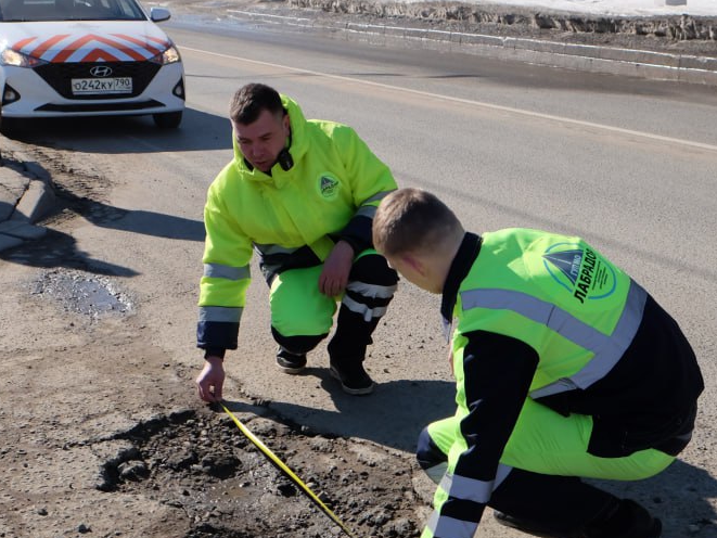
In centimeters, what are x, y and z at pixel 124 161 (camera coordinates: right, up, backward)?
(-195, 89, -976)

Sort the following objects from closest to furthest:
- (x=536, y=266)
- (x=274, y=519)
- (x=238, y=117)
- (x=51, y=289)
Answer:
(x=536, y=266)
(x=274, y=519)
(x=238, y=117)
(x=51, y=289)

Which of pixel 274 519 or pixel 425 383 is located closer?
pixel 274 519

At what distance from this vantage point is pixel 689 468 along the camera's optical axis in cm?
380

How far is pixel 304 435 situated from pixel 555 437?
1.37m

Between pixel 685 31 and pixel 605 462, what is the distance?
18641mm

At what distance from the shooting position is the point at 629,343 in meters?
2.88

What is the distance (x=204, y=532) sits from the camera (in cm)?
342

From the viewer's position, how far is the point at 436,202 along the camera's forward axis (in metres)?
2.82

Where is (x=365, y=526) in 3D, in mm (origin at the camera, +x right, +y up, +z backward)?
(20, -777, -3454)

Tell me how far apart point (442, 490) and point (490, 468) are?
0.14m

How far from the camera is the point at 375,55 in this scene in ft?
66.8

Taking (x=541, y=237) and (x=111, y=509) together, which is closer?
(x=541, y=237)

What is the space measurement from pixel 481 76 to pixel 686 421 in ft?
45.5

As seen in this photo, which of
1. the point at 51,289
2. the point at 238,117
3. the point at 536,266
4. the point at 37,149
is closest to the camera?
the point at 536,266

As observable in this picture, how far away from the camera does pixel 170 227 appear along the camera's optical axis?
7326 millimetres

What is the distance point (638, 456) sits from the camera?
3048mm

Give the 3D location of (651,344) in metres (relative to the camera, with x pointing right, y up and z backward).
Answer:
(0.74, -0.19, -2.91)

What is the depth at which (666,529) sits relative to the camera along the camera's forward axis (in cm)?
339

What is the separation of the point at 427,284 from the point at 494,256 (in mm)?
179

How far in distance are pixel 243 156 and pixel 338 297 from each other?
656 mm

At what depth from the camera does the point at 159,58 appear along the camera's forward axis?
37.0 feet

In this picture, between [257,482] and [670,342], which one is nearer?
[670,342]
